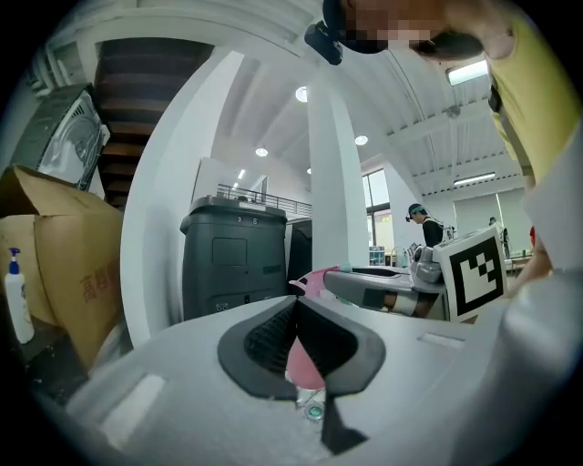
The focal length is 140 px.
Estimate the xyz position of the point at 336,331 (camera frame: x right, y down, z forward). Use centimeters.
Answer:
(2.4, 5.6, 6.4)

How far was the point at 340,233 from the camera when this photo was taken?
24.01 inches

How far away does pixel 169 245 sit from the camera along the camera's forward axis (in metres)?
0.649

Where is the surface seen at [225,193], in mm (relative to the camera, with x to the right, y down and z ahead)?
(-2529, -1430, 4756)

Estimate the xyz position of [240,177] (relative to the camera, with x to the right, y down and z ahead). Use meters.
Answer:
(-2.218, -2.288, 5.335)

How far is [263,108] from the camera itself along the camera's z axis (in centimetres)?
362.2

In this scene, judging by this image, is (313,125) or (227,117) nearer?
(313,125)

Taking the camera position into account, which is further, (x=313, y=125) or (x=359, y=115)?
(x=359, y=115)

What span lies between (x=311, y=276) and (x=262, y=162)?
21.171ft

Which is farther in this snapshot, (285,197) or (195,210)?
(285,197)

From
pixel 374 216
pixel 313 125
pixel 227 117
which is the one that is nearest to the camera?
pixel 313 125

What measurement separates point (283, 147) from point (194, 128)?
5453mm

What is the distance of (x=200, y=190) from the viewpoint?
4.417ft

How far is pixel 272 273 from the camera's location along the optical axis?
700 mm

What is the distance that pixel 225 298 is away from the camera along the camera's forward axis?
0.539 meters

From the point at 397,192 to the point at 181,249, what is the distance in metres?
6.182

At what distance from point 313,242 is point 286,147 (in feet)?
19.096

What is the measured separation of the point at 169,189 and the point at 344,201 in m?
0.860

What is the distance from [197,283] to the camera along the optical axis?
0.495 metres

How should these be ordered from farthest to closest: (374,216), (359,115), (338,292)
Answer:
1. (374,216)
2. (359,115)
3. (338,292)

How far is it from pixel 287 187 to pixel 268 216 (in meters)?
5.896

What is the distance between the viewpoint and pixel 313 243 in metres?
0.759

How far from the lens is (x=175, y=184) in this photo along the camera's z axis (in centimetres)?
61.5
